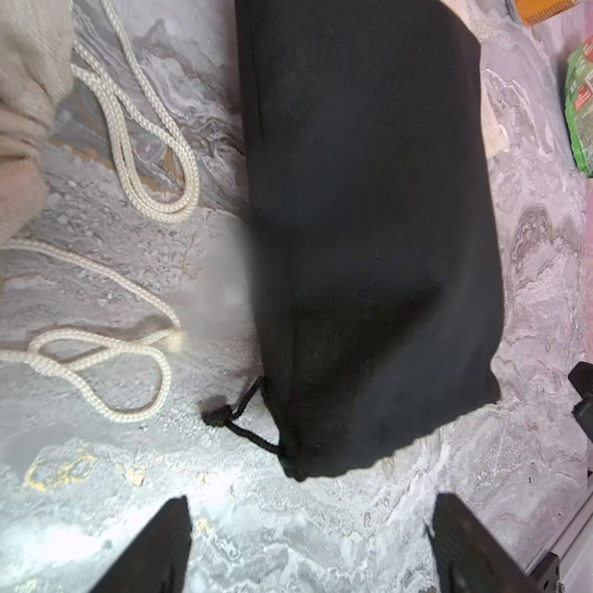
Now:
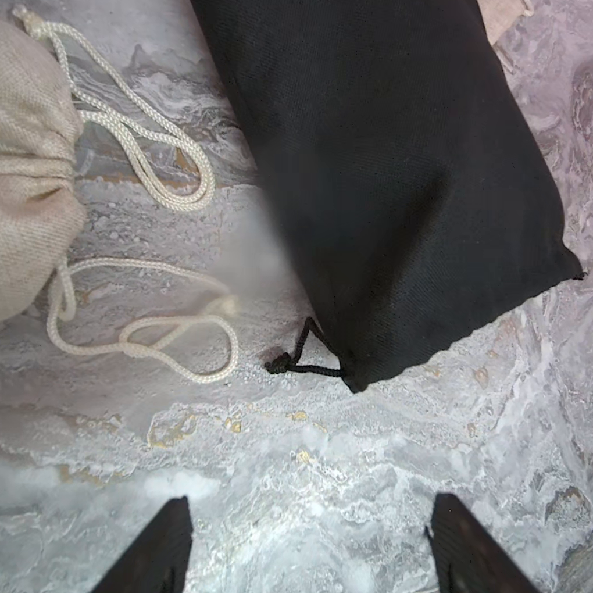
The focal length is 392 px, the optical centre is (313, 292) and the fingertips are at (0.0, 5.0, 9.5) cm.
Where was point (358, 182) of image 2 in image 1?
[354, 264]
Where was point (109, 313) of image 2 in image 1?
[26, 311]
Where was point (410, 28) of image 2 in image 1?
[438, 138]
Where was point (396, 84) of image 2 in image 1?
[414, 184]
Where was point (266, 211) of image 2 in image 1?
[243, 247]
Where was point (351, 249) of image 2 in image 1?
[328, 327]
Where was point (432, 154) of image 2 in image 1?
[432, 265]
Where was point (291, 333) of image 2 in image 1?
[228, 385]
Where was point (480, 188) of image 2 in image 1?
[458, 310]
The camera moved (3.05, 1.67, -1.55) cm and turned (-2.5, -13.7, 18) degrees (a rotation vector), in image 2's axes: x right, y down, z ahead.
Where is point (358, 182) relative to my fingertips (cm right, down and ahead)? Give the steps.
In image 1: (354, 264)
Lens distortion: small
With the camera's turn undone = (354, 264) rotated by (2.5, 13.7, -18) degrees = (438, 218)
Shift in x = 438 - 358 = 80 px
Pixels from centre = 438 - 313 = 125 px
Depth = (focal length × move right - pixels from centre × move ahead) / shift = (392 × 3.05 - 125 × (-1.55)) / 80 = (1195.6 - (-193.75)) / 80 = 1389.35 / 80 = 17.4 cm
Right of the camera ≈ 2.0 cm
Down from the camera ≈ -4.5 cm
Offset = (right, down, depth) - fingertips = (2.0, -4.5, 17.4) - (0.0, 5.0, 9.5) = (2.0, -9.5, 7.9) cm
Between the fingers? no
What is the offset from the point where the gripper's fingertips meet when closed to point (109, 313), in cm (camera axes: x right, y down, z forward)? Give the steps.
In image 1: (26, 311)
Lens distortion: small
With the camera's turn undone = (26, 311) rotated by (2.5, 13.7, -18) degrees = (164, 356)
Shift in x = 164 - 109 = 55 px
Pixels from centre = 164 - 313 = -149 px
Depth = (focal length × move right - pixels from centre × move ahead) / shift = (392 × 3.05 - (-149) × (-1.55)) / 55 = (1195.6 - 230.95) / 55 = 964.65 / 55 = 17.5 cm
Right of the camera = (x - centre x) × depth / focal length = (109 - 313) × 17.5 / 392 = -9.1 cm
Down from the camera = (y - centre y) × depth / focal length = (313 - 292) × 17.5 / 392 = 0.9 cm
Offset = (right, down, depth) - fingertips = (-9.1, 0.9, 17.5) - (0.0, 5.0, 9.5) = (-9.1, -4.1, 8.0) cm
Between the fingers? no
